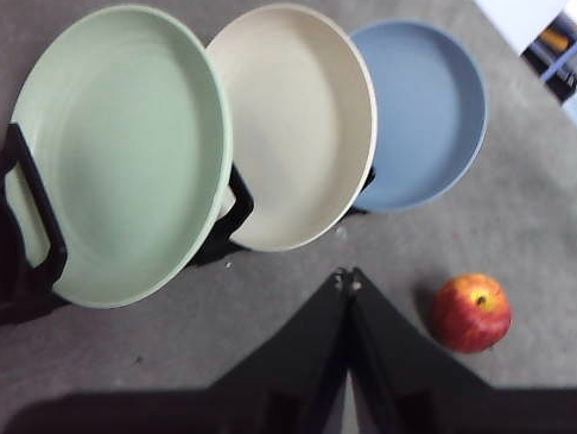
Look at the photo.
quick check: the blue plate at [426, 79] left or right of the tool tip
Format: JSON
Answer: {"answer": "right"}
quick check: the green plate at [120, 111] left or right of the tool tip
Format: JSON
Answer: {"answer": "left"}
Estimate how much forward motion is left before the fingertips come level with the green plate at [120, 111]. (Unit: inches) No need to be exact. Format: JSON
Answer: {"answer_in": 10}
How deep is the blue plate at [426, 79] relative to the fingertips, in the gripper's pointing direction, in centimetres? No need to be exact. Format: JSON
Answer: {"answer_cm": 42}
